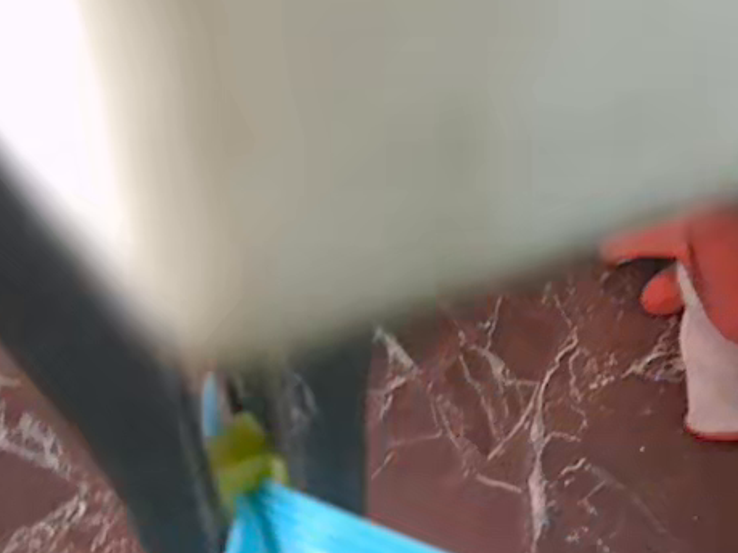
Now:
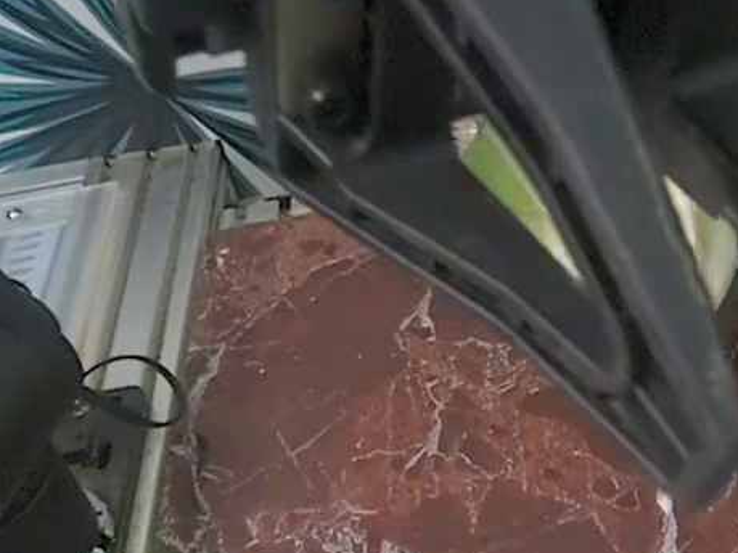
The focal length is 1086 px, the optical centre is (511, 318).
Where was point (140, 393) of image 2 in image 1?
out of view
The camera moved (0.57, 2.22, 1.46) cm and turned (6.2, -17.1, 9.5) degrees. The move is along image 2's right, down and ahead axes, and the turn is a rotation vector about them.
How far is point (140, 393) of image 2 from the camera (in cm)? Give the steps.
Match in image 1: out of view, so can't triangulate
Estimated depth ≈ 58.4 cm
